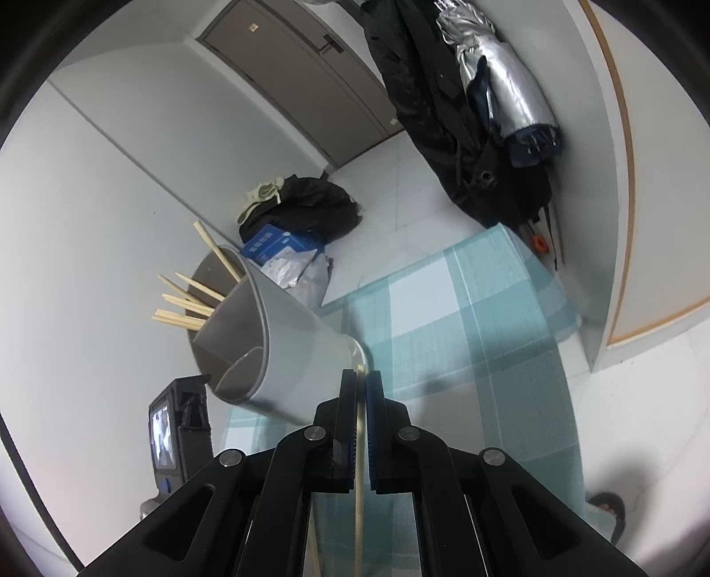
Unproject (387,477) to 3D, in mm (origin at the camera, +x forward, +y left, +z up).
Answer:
(64, -7, -46)

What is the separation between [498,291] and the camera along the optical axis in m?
0.22

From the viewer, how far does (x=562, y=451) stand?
0.12 metres

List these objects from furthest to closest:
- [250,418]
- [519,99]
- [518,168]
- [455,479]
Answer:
1. [250,418]
2. [518,168]
3. [519,99]
4. [455,479]

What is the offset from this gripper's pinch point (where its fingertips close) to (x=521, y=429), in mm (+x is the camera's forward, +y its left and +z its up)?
(18, -105, -44)

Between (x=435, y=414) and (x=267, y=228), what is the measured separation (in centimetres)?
122.2

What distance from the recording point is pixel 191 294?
0.769ft

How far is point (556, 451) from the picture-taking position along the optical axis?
12.2cm

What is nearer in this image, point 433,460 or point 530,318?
point 433,460

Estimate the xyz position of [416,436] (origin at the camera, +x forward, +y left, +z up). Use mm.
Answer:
(76, -17, -39)

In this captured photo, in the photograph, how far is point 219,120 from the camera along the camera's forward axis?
1.41 m

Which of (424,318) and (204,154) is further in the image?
(204,154)

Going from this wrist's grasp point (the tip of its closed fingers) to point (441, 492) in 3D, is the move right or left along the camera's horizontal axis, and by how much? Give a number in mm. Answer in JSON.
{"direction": "right", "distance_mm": 18}

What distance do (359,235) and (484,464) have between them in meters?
1.35

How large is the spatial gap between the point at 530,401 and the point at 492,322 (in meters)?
0.07

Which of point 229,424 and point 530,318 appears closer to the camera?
point 530,318

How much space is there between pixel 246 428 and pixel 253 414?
2.5cm

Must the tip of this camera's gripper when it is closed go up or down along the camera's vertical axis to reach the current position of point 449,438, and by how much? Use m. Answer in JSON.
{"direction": "down", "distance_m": 0.060}

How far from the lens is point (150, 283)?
2.931ft

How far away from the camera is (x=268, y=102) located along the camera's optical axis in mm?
1791

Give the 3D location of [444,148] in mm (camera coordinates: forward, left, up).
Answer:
(315, -113, 218)

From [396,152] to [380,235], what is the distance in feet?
3.11

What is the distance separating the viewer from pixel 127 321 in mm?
775

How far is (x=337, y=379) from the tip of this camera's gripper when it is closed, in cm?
10.6

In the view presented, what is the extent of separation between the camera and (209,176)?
1.27m

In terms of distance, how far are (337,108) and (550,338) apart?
246.9 cm

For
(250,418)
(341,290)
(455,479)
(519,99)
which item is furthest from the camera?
(341,290)
